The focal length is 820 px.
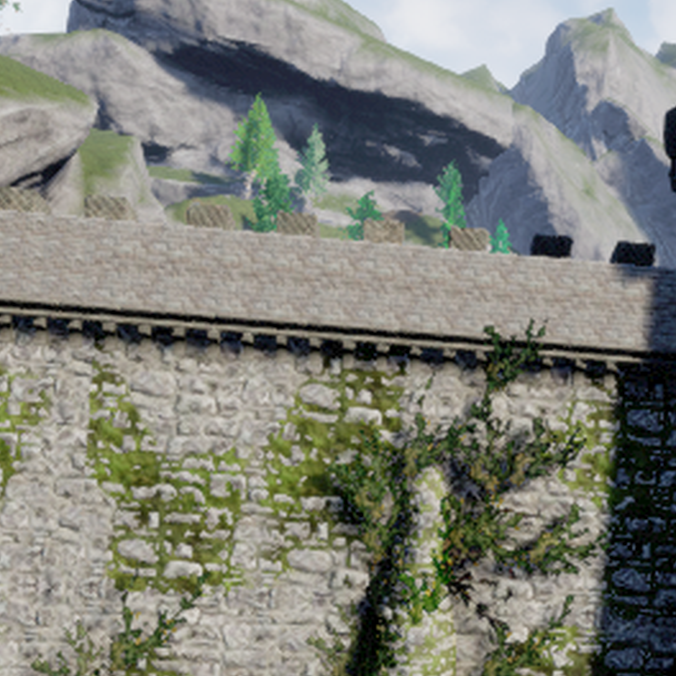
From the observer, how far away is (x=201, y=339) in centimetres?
2570

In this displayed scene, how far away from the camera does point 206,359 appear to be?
84.4ft

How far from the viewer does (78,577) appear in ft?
87.1

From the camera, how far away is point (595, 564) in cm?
2476

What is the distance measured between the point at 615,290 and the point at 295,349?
9.85 meters

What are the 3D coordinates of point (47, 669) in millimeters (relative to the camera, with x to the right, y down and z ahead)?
(-8230, 9680, 26553)

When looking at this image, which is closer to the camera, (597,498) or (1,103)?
(597,498)

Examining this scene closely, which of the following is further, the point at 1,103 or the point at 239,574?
the point at 1,103

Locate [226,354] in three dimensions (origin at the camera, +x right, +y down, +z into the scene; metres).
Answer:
(-3.13, 0.43, 25.65)

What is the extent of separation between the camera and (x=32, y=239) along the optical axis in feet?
83.9

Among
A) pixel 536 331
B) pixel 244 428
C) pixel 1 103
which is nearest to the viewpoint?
pixel 536 331

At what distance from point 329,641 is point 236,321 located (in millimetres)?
10130

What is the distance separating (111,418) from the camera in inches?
1029

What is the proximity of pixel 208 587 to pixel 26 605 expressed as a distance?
5305 millimetres

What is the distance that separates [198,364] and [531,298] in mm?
10185

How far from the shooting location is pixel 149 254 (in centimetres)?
2521

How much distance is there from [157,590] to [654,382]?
53.5 feet

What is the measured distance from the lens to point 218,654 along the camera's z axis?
26.2m

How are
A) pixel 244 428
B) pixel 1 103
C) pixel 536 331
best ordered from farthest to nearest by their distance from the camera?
pixel 1 103
pixel 244 428
pixel 536 331

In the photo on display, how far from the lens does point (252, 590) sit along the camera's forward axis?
1023 inches

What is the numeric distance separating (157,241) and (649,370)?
15145 mm

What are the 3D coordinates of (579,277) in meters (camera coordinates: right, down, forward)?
(7.35, -1.84, 23.78)
